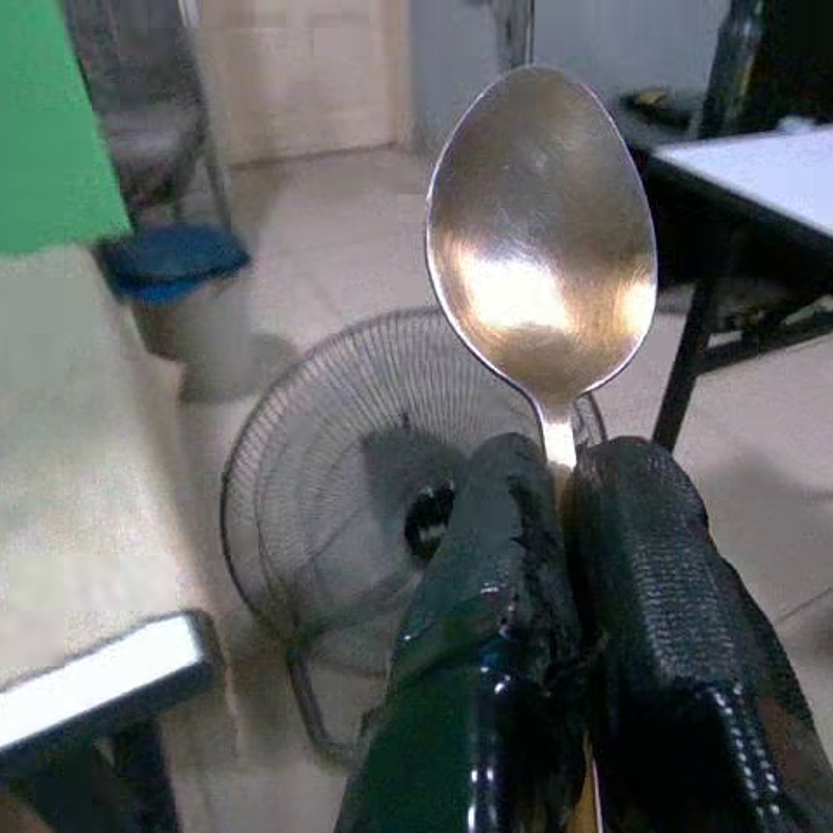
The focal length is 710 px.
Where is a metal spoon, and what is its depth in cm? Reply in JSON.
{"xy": [542, 259], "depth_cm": 11.7}
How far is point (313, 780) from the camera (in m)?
0.841
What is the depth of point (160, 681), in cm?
25.2
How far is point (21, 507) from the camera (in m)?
0.283
